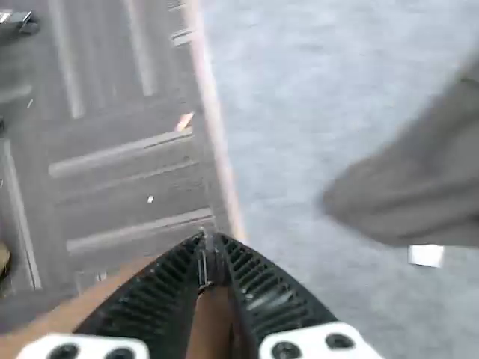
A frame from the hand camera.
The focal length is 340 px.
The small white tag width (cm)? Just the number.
1.3
